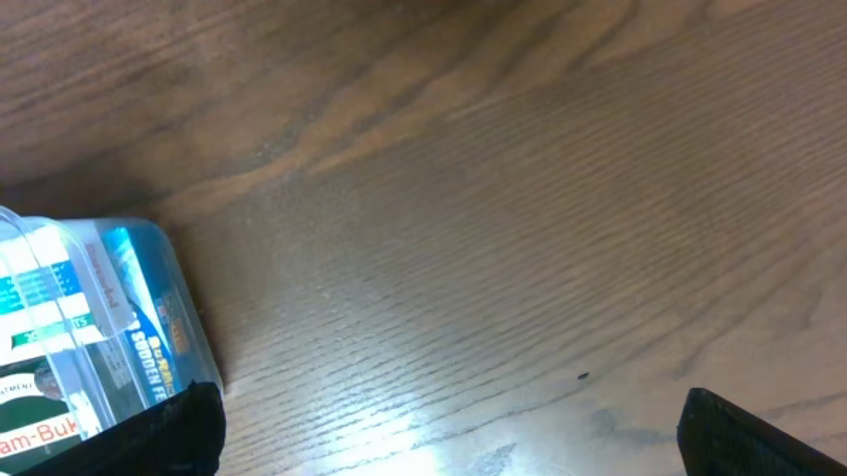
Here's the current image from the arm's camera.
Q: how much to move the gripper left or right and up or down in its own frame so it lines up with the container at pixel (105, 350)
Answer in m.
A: left: 0.147, down: 0.047
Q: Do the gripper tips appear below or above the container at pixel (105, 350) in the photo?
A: below
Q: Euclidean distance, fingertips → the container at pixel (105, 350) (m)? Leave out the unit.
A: 0.178
